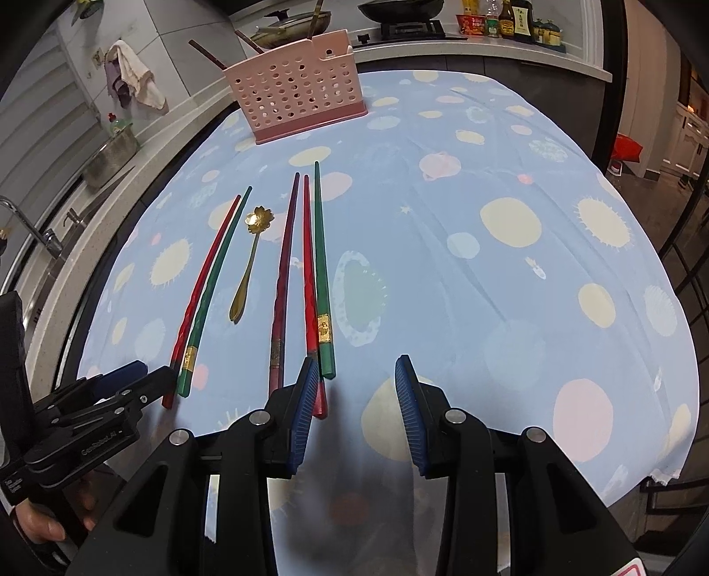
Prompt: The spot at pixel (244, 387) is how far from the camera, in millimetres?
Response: around 159 mm

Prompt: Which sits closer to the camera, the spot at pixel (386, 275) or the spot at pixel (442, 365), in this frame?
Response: the spot at pixel (442, 365)

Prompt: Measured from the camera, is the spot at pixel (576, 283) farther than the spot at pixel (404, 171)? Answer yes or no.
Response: no

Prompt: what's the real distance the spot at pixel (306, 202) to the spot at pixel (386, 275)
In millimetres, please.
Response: around 118 mm

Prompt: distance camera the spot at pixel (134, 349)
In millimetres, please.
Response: around 201 mm

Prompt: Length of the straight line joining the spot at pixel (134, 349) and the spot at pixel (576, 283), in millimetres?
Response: around 378 mm

